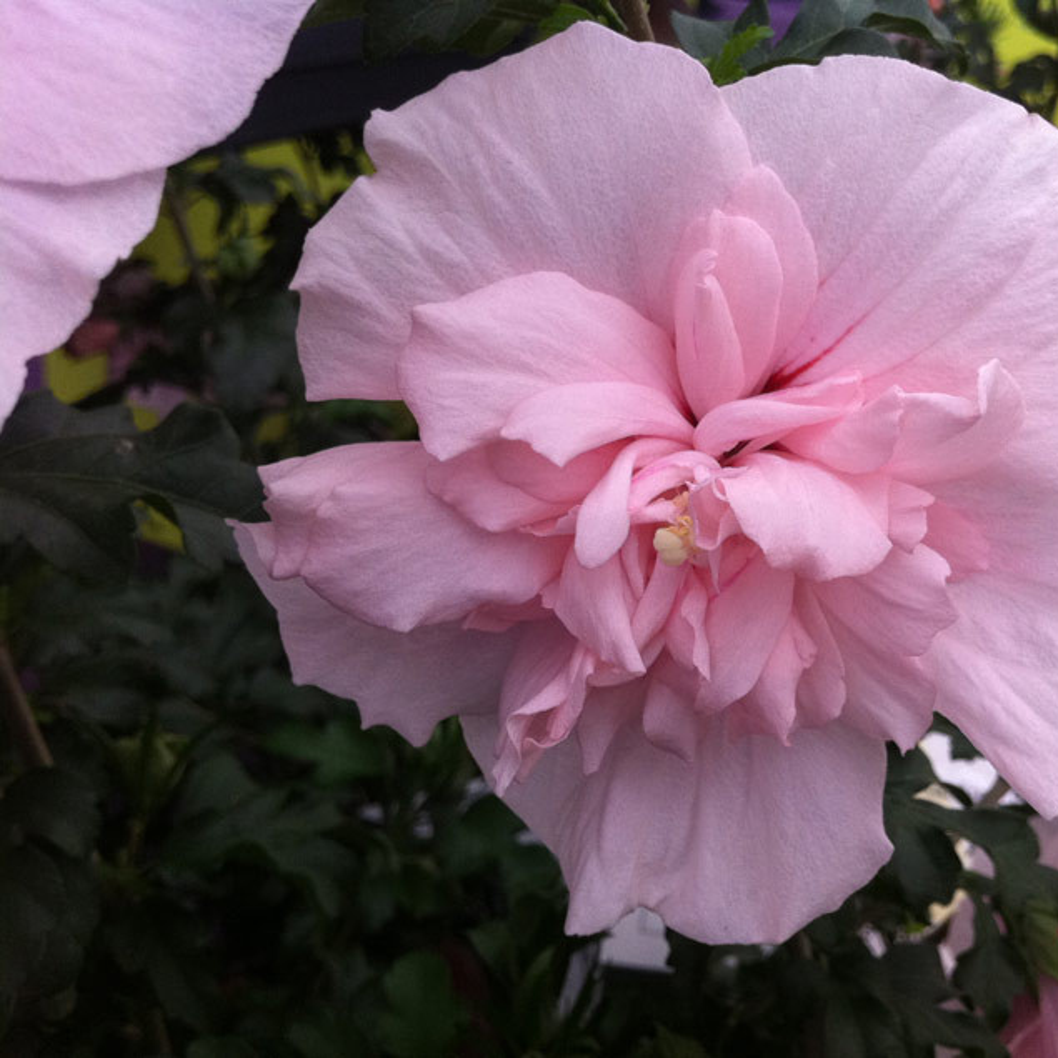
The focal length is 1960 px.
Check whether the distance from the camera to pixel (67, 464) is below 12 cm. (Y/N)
N
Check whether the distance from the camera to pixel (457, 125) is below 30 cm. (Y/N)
Y
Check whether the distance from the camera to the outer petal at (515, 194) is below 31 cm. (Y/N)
Y
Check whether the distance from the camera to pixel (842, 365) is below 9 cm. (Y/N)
N
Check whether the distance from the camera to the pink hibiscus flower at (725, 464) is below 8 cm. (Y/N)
N
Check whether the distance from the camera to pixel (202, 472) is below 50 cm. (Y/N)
Y
